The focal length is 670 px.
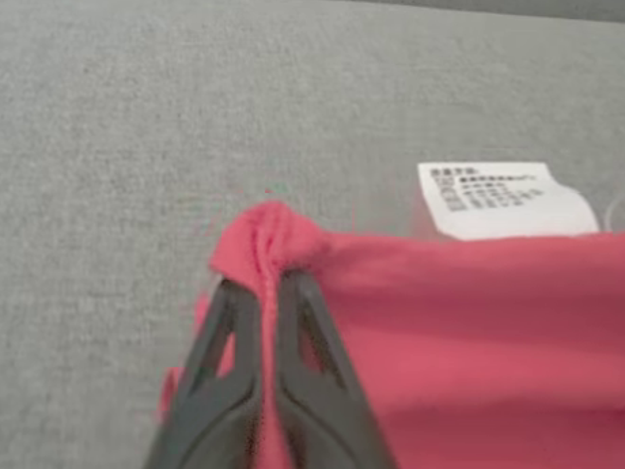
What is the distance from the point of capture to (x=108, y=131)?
0.199m

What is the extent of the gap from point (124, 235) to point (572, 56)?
195 millimetres

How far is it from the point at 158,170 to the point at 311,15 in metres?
0.121

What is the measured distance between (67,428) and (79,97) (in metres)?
0.116

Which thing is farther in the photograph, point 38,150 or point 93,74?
point 93,74

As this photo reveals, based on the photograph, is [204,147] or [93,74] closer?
[204,147]

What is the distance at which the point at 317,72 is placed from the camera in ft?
0.781

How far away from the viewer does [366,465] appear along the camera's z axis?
0.070 m

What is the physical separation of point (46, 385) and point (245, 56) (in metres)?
0.145

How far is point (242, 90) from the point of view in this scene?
223 mm

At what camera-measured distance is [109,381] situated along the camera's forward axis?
14.3cm

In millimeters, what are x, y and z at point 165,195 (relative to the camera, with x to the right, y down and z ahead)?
(-41, -11, 183)

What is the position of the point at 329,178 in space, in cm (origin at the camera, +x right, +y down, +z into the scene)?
(0.5, -1.6, 19.5)

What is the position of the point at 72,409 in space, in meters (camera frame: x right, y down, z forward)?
(-0.051, 0.037, 0.137)

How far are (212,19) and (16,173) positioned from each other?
113 mm

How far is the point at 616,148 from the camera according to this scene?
8.86 inches

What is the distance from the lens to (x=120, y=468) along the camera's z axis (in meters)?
0.131

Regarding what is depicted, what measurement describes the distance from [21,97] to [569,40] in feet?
0.711

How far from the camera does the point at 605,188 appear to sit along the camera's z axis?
8.20 inches

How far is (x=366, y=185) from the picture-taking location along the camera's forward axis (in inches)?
7.67
